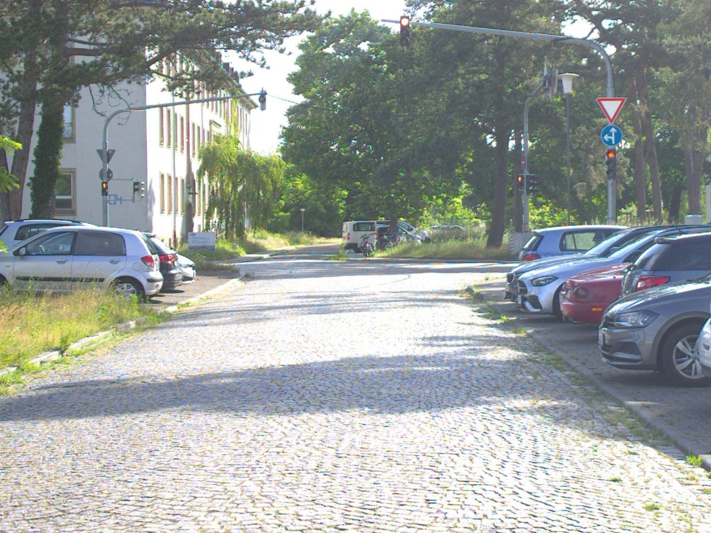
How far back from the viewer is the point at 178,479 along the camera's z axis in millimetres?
9923

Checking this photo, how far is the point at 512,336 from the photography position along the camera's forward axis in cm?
2321

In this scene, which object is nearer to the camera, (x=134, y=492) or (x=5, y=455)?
(x=134, y=492)

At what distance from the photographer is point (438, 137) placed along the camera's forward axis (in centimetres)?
7574

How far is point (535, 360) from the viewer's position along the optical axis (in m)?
19.4

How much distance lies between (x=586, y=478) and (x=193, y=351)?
1053cm

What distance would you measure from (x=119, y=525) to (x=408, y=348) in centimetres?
1164

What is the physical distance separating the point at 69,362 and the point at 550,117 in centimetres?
5303

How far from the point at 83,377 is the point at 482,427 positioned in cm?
600

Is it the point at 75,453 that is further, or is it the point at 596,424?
the point at 596,424

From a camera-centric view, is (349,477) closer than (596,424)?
Yes

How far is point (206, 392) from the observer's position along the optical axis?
15.1 metres

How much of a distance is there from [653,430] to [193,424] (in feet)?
11.7

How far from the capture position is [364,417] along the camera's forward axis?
13.1m

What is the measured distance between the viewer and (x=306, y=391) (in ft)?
48.9

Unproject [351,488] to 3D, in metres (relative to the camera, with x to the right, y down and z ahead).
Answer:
(-0.02, 1.27, 9.56)

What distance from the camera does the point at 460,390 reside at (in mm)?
15389

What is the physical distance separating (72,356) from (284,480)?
33.5ft

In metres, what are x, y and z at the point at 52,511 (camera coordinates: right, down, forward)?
(-1.63, 1.31, 8.93)

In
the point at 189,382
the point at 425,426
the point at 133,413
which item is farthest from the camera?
the point at 189,382

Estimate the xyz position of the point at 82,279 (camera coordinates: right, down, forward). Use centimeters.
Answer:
(-501, 24, 3052)

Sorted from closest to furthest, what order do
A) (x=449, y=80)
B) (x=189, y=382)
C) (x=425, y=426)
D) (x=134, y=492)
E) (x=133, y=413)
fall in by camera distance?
(x=134, y=492), (x=425, y=426), (x=133, y=413), (x=189, y=382), (x=449, y=80)

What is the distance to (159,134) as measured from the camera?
7960 cm
